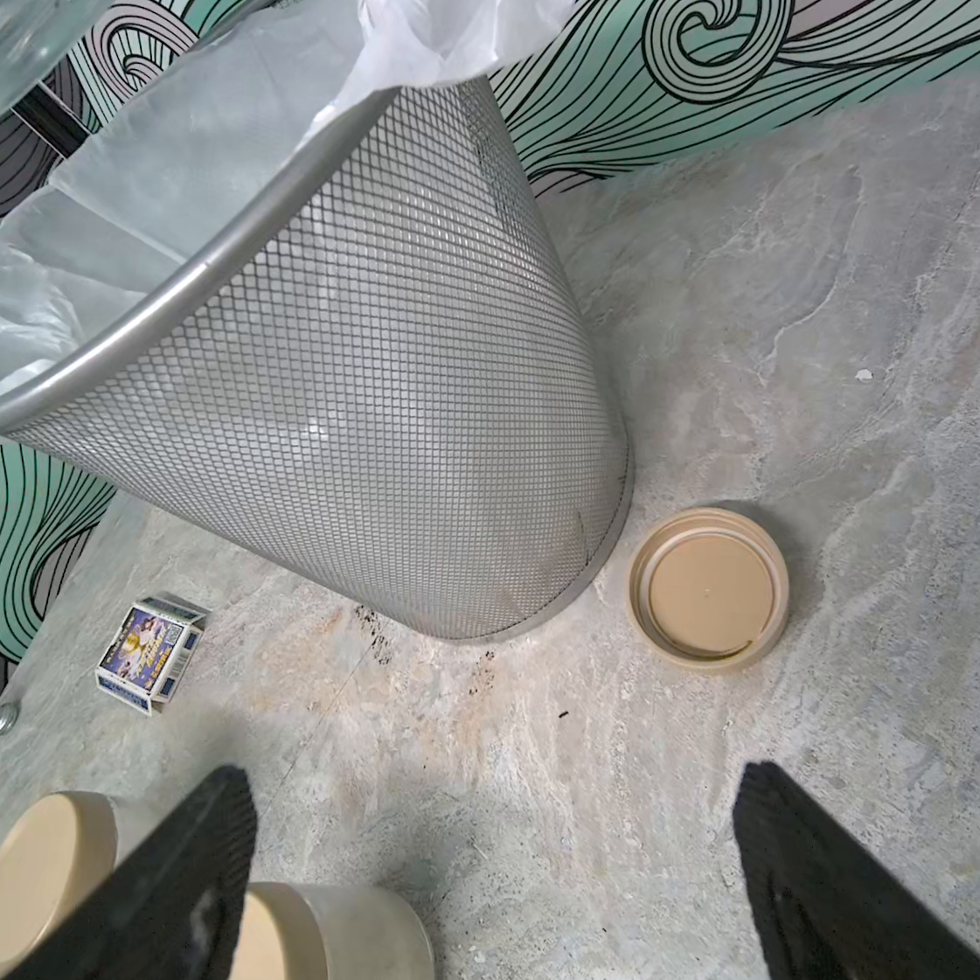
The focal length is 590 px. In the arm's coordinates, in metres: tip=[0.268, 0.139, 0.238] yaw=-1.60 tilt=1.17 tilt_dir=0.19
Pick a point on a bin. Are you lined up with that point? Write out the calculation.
Bin: pixel (350, 395)
Going straight down, the gripper lands at: (722, 894)
Gap right in the picture: about -0.060 m
Gap up in the picture: about 0.119 m
Picture right, in the arm's axes = (cos(yaw), sin(yaw)) = (cos(-1.60), sin(-1.60)) = (-0.029, -1.000)
Picture up, in the arm's axes = (-sin(yaw), cos(yaw)) = (1.000, -0.029)
Move = gap right * picture right + gap up * picture up = -0.060 * (-0.029, -1.000) + 0.119 * (1.000, -0.029) = (0.121, 0.057) m
New position = tip + move = (0.268, 0.139) + (0.121, 0.057) = (0.389, 0.196) m
Length of the move = sqrt(0.121^2 + 0.057^2) = 0.134 m
Lined up (within 0.02 m)? 0.134 >= 0.02, so no
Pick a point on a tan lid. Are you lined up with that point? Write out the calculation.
Tan lid: pixel (52, 862)
Going straight down, the gripper lands at: (722, 894)
Gap right in the picture: about -0.321 m
Gap up in the picture: about 0.012 m
Picture right, in the arm's axes = (cos(yaw), sin(yaw)) = (cos(-1.60), sin(-1.60)) = (-0.029, -1.000)
Picture up, in the arm's axes = (-sin(yaw), cos(yaw)) = (1.000, -0.029)
Move = gap right * picture right + gap up * picture up = -0.321 * (-0.029, -1.000) + 0.012 * (1.000, -0.029) = (0.021, 0.321) m
New position = tip + move = (0.268, 0.139) + (0.021, 0.321) = (0.289, 0.460) m
Length of the move = sqrt(0.021^2 + 0.321^2) = 0.322 m
Lined up (within 0.02 m)? 0.322 >= 0.02, so no
